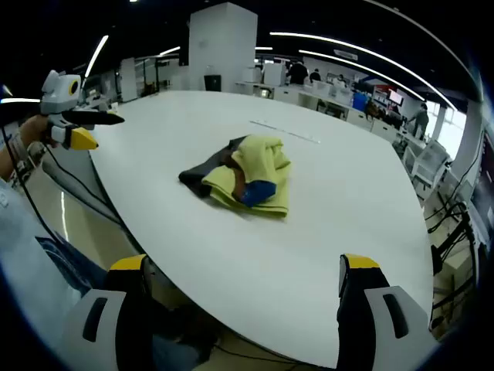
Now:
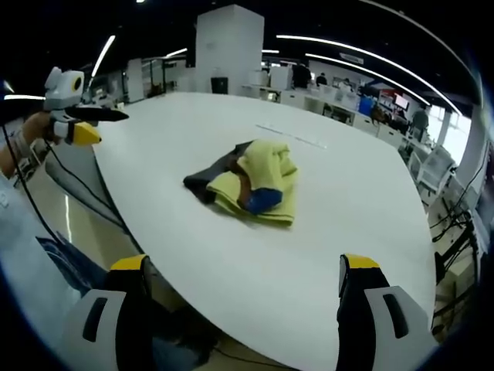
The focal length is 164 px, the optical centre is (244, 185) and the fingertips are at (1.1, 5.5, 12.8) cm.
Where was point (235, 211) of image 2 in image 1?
[230, 204]
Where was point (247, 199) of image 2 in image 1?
[242, 192]
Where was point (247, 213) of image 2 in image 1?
[242, 206]
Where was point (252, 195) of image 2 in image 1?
[246, 188]
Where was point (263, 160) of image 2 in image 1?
[257, 154]
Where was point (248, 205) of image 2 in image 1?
[243, 197]
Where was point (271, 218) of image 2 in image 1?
[265, 209]
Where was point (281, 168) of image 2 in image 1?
[274, 162]
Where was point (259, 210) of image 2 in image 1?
[253, 202]
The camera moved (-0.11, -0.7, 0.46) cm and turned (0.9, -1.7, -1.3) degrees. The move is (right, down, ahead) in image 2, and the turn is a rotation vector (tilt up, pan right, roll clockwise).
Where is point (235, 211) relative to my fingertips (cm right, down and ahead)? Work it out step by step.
Match in image 1: (230, 204)
Lens distortion: small
Corrected for the turn = (230, 204) rotated by (-0.9, 1.7, 1.3) degrees = (234, 206)
Shift in y = 206 − 211 = -5 px, too small to triangulate
Estimated depth ≈ 27.4 cm
Right of the camera = (x − centre x) × depth ÷ focal length = (235 − 244) × 27.4 ÷ 164 = -1.5 cm
Down from the camera = (y − centre y) × depth ÷ focal length = (211 − 185) × 27.4 ÷ 164 = 4.3 cm
Offset = (right, down, depth) − fingertips = (-1.5, 4.3, 27.4) − (1.1, 5.5, 12.8) = (-2.6, -1.2, 14.6) cm
Between the fingers? no
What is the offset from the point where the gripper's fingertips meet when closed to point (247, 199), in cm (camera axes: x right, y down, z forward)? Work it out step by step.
Match in image 1: (242, 192)
Lens distortion: small
Corrected for the turn = (242, 192) rotated by (-0.9, 1.7, 1.3) degrees = (247, 195)
Shift in y = 195 − 199 = -4 px, too small to triangulate
Estimated depth ≈ 27.3 cm
Right of the camera = (x − centre x) × depth ÷ focal length = (247 − 244) × 27.3 ÷ 164 = 0.5 cm
Down from the camera = (y − centre y) × depth ÷ focal length = (199 − 185) × 27.3 ÷ 164 = 2.3 cm
Offset = (right, down, depth) − fingertips = (0.5, 2.3, 27.3) − (1.1, 5.5, 12.8) = (-0.6, -3.2, 14.5) cm
Between the fingers? no
